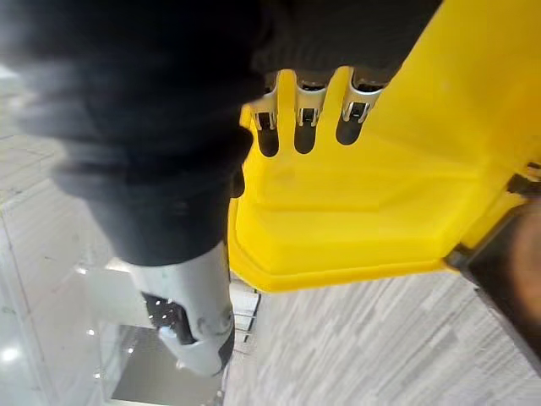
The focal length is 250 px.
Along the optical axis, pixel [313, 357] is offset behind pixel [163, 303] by fifty-three inches.
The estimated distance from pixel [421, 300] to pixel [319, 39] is thirty-eight inches.
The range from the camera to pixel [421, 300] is thirty-two inches.
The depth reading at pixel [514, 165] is ten inches.
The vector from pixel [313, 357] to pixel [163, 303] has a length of sixty-three inches.
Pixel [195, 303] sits three inches from the camera.
